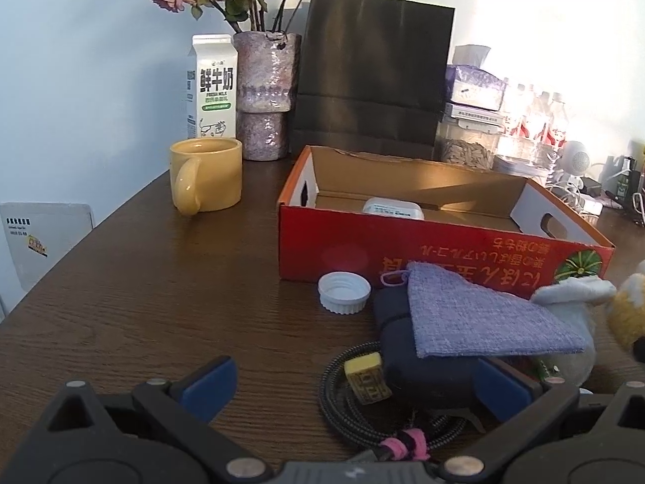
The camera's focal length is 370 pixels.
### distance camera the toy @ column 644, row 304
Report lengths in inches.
8.4 in

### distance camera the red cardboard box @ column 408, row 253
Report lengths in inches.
12.2 in

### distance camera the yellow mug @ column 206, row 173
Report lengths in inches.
16.0 in

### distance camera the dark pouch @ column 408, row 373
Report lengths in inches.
6.9 in

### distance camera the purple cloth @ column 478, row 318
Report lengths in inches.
8.6 in

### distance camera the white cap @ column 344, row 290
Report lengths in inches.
11.8 in

